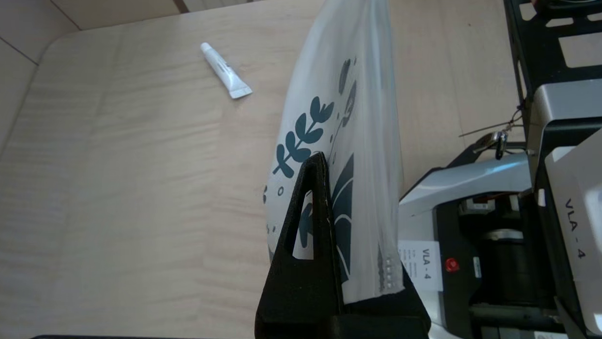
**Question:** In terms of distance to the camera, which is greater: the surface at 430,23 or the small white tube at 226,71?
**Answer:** The surface at 430,23

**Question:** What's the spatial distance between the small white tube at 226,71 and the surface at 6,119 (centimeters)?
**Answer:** 24.1 cm

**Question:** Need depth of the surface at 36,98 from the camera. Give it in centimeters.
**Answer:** 32.8 cm

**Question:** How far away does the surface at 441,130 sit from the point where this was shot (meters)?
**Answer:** 1.069 m

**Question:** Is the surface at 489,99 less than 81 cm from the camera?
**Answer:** No

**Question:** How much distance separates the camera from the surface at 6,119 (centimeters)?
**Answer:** 31.7 cm

